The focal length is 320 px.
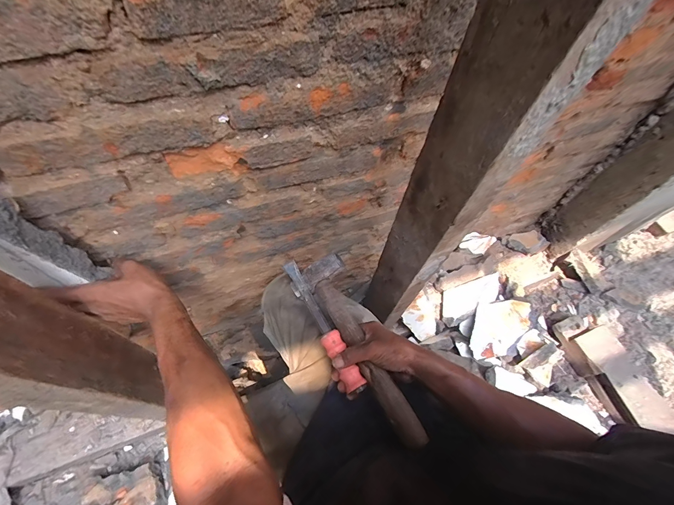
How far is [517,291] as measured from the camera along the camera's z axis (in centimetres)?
91.6

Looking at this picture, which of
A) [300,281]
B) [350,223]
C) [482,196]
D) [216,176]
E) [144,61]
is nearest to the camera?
[144,61]

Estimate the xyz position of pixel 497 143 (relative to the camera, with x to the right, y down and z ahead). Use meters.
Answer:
(0.135, -0.092, 0.272)

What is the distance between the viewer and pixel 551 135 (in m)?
0.663

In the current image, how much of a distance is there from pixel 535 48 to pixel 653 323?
1.258 meters

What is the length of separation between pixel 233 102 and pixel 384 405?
0.425 m

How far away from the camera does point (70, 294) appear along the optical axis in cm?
41.3

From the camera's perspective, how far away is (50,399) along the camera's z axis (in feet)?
1.150

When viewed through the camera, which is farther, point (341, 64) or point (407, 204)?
point (407, 204)

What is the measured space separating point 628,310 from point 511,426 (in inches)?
37.23

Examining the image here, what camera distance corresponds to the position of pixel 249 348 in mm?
785

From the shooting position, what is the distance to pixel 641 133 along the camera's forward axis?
0.744 metres

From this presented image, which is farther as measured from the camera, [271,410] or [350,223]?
[350,223]

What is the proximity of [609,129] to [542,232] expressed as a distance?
0.399 meters

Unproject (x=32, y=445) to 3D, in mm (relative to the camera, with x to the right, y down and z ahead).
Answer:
(-660, 417, 700)

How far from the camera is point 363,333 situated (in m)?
0.500

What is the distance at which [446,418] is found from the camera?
45.6cm

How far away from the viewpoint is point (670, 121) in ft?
2.286

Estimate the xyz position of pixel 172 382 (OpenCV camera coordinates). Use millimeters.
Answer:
(-184, 146, 362)

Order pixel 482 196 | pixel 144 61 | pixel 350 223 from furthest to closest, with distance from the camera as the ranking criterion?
pixel 350 223
pixel 482 196
pixel 144 61

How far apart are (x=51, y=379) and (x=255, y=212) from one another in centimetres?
31.3

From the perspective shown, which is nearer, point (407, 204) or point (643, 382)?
point (407, 204)

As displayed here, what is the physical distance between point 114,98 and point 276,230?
31.3 cm
